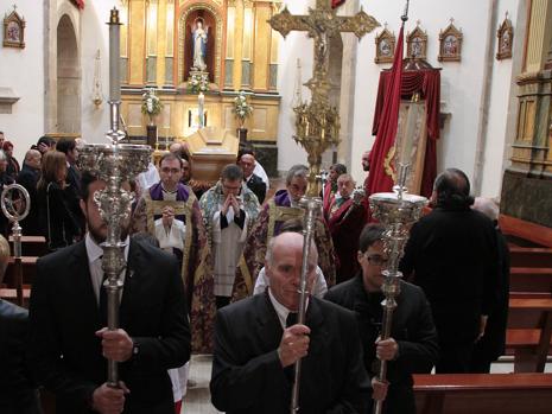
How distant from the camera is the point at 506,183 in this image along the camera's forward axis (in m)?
8.26

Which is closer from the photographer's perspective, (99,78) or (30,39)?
(30,39)

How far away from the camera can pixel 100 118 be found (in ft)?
54.7

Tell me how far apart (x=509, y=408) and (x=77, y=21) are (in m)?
15.6

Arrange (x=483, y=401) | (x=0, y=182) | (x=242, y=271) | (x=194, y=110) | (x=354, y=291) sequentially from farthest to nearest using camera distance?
(x=194, y=110), (x=0, y=182), (x=242, y=271), (x=483, y=401), (x=354, y=291)

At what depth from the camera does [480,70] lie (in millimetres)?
10314

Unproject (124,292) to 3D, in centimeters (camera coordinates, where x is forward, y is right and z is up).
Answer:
(199, -54, -30)

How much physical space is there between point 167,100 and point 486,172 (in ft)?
38.8

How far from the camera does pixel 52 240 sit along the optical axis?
499 cm

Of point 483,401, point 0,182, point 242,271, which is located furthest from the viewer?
point 0,182

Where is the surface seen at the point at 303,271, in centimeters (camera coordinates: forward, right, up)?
(169, 8, -19)

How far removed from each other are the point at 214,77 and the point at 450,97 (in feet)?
35.3

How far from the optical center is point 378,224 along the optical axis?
261 cm

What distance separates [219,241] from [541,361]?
8.74 feet

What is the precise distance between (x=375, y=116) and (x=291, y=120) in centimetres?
835

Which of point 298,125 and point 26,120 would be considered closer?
point 298,125

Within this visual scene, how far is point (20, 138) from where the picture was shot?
11621 millimetres

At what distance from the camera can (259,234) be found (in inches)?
178

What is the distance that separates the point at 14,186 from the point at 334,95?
13439mm

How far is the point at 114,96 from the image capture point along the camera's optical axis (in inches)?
64.6

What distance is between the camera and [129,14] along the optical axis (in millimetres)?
18646

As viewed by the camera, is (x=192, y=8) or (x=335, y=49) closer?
(x=335, y=49)

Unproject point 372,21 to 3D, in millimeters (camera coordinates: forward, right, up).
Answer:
(2919, 489, 943)
